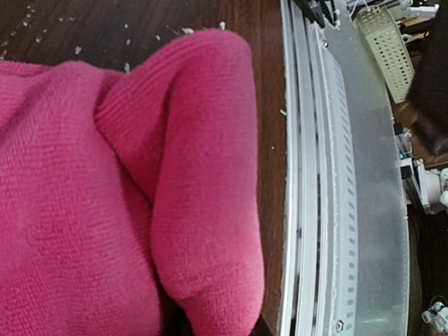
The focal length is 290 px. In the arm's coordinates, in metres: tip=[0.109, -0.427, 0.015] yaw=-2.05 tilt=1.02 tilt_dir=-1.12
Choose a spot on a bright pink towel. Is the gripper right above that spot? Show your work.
Bright pink towel: at (92, 187)
Going straight down, the gripper lands at: (194, 308)
Error right in the picture ~ -0.050 m
Error up in the picture ~ 0.036 m
Picture right, in the arm's axes = (cos(yaw), sin(yaw)) = (cos(-2.05), sin(-2.05)) = (-0.461, -0.887)
Picture up, in the arm's axes = (-sin(yaw), cos(yaw)) = (0.887, -0.461)
Move = error right * picture right + error up * picture up = -0.050 * (-0.461, -0.887) + 0.036 * (0.887, -0.461) = (0.055, 0.028) m
New position = tip + move = (0.109, -0.427) + (0.055, 0.028) = (0.164, -0.399) m
Length of the move = sqrt(0.055**2 + 0.028**2) = 0.062 m
Lined up (within 0.02 m)? 0.062 >= 0.02, so no
